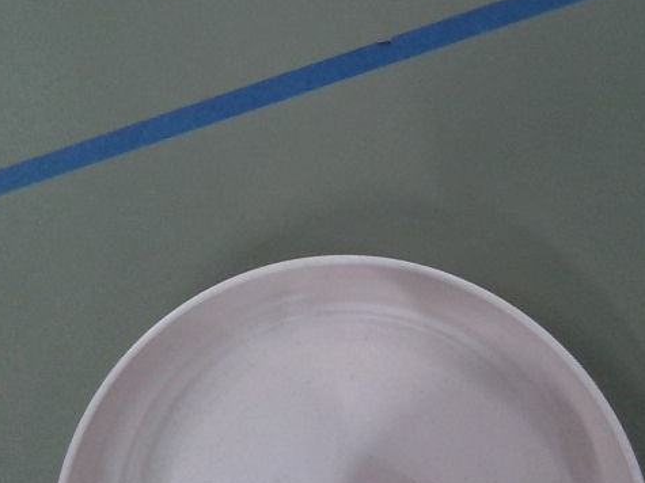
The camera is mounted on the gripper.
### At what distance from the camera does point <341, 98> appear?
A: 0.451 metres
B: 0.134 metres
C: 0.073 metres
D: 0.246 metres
D

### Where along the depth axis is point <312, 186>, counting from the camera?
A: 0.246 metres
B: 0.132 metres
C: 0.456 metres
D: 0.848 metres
A

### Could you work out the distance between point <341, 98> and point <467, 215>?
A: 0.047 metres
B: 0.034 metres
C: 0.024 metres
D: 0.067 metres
D

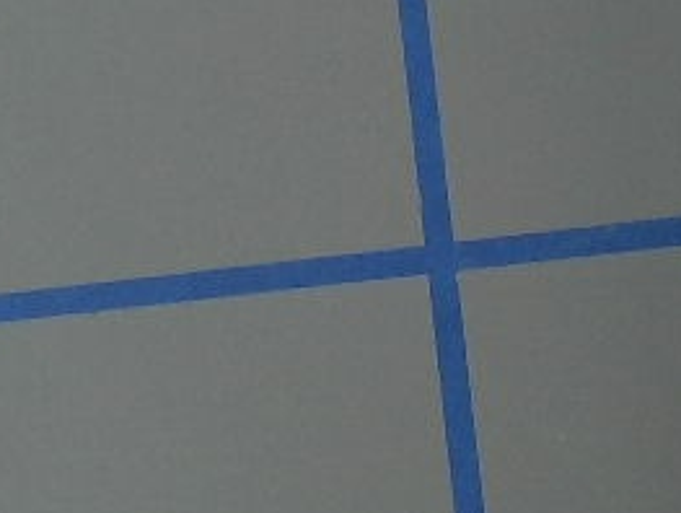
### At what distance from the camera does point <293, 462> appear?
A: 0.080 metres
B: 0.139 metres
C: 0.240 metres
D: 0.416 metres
D

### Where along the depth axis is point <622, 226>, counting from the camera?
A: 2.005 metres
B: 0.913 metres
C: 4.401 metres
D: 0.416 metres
D

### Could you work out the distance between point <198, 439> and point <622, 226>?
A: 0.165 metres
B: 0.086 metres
A

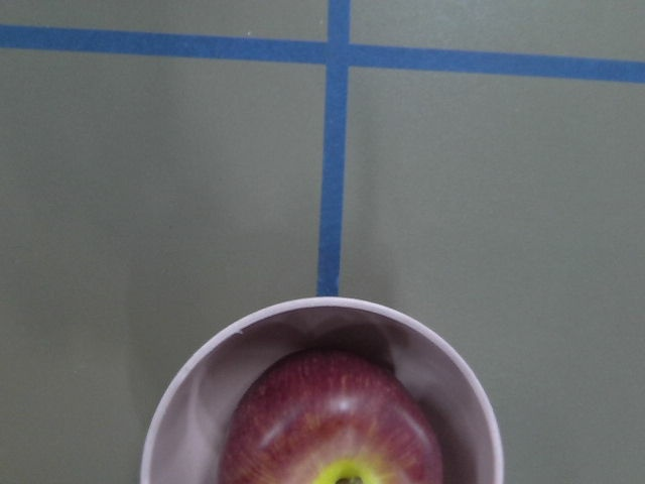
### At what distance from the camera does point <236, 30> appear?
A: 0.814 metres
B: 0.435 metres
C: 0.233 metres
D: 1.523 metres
C

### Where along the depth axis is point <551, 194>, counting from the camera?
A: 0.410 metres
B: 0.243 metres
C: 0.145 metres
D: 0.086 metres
B

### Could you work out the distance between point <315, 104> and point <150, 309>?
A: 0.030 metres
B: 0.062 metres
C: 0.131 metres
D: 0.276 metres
C

